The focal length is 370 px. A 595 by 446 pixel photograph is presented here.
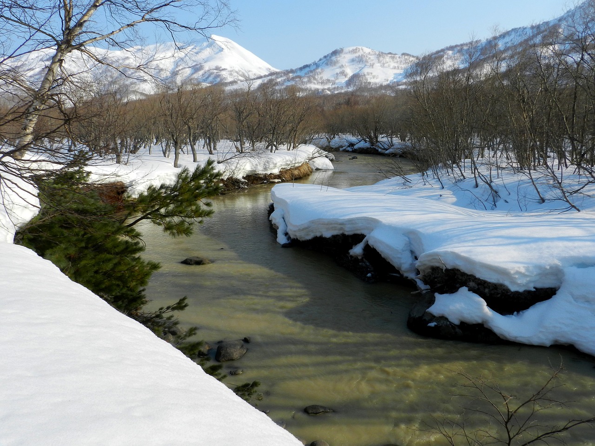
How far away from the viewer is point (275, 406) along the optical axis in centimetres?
430

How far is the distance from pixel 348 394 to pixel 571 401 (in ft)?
8.29

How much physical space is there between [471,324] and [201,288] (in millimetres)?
5065

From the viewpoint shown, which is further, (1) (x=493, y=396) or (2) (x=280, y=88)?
(2) (x=280, y=88)

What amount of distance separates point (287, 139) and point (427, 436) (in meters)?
32.2

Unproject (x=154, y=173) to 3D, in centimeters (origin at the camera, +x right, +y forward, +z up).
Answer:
(-720, 1877, 247)

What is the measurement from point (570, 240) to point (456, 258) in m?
1.93

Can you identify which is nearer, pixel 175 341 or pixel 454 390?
pixel 454 390

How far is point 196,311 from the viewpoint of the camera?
22.1 ft

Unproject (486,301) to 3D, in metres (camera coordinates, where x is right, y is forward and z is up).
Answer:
(2.95, 5.82, -1.22)

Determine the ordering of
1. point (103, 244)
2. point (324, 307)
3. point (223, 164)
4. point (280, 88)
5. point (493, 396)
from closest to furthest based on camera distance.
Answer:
point (493, 396), point (103, 244), point (324, 307), point (223, 164), point (280, 88)

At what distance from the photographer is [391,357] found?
5.25m

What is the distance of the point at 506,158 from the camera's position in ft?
50.1

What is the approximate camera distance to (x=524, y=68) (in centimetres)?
1244

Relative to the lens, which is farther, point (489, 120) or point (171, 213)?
point (489, 120)

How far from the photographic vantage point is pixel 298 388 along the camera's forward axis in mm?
4629

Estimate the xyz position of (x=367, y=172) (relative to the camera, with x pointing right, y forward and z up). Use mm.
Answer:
(5013, 26703, 3614)

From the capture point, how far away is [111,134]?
4105 mm

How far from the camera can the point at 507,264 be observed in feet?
18.8

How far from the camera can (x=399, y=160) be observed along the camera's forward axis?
33.4 m

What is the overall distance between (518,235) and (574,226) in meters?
1.16

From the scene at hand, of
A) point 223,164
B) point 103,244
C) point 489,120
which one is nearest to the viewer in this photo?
point 103,244

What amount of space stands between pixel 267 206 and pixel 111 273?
11.1 meters
